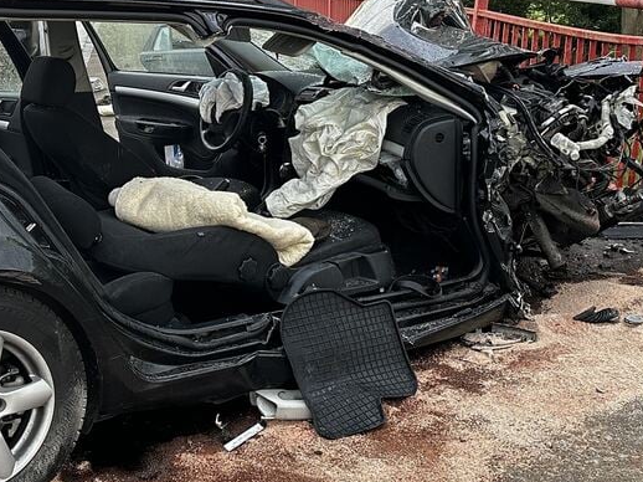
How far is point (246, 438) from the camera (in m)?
3.404
